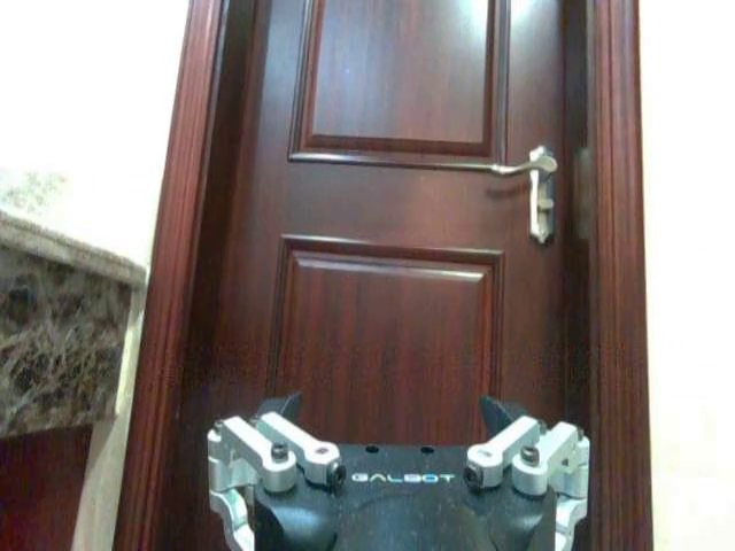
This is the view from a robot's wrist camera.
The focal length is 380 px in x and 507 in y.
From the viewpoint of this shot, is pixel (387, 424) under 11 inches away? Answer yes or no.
No.

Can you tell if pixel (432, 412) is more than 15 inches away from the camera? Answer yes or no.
Yes.

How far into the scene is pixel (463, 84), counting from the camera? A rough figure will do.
30 inches.

